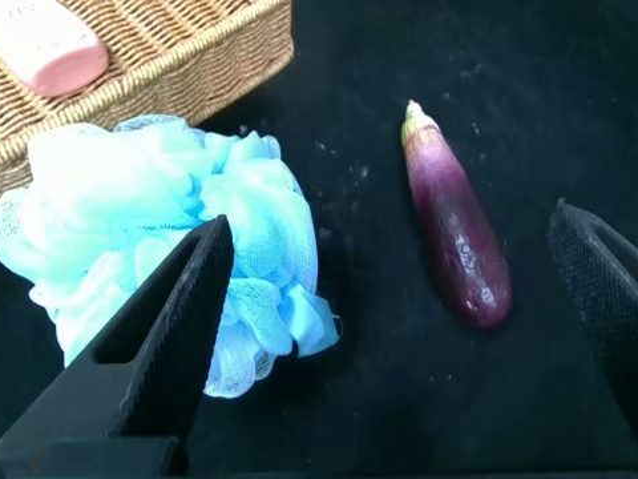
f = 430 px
I'm curious how wide the purple eggplant is. Don't use digits.
four centimetres
Which of the blue pouf or the purple eggplant is the shorter distance from the camera?
the blue pouf
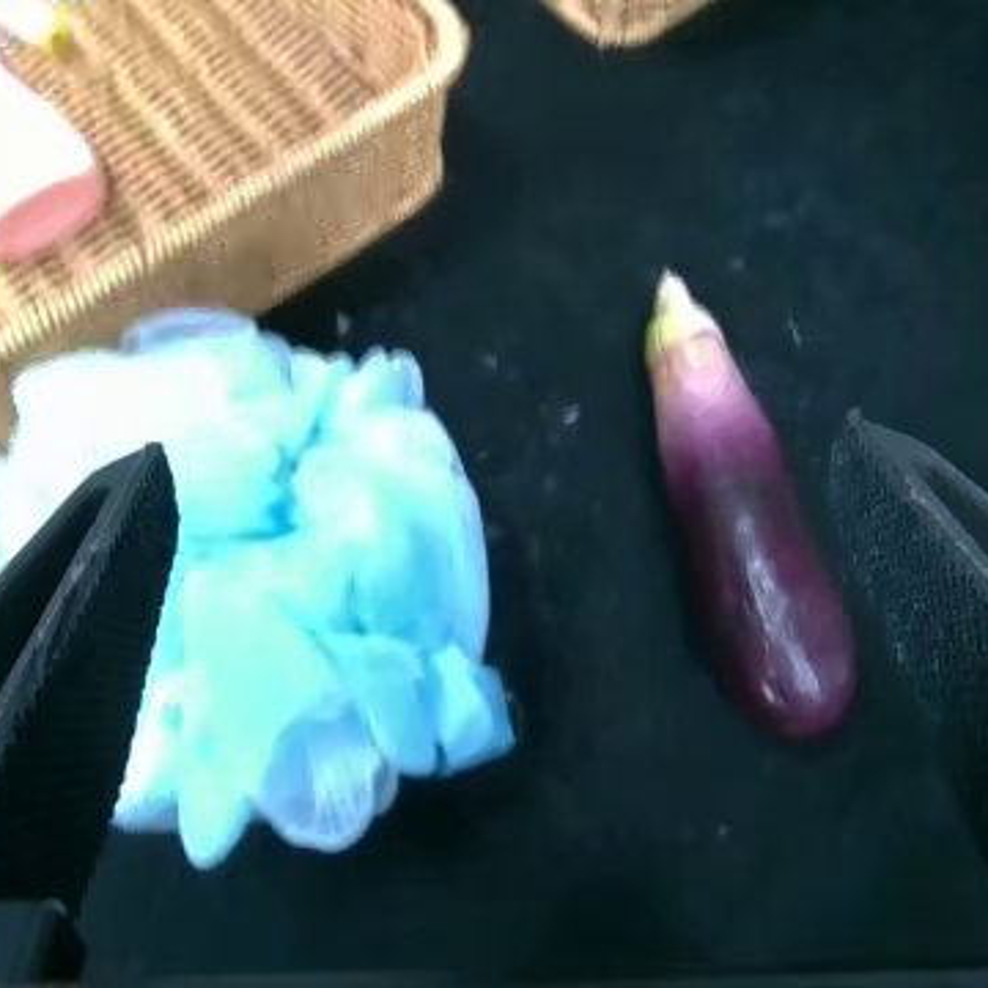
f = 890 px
I'm curious how wide the eggplant is. Don't use digits.
four centimetres
Which of the eggplant or the pouf is the shorter distance from the camera?
the pouf
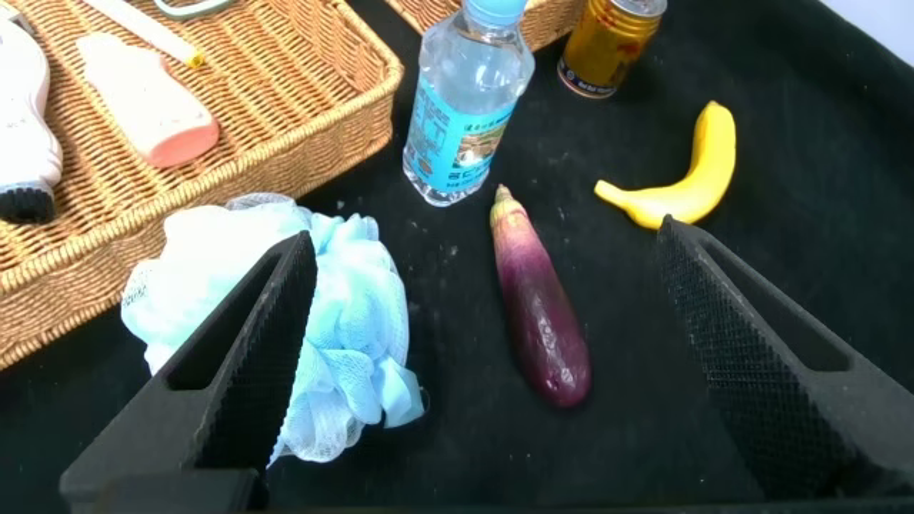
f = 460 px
Which of the sponge or the eggplant is the shorter distance from the camera?
the sponge
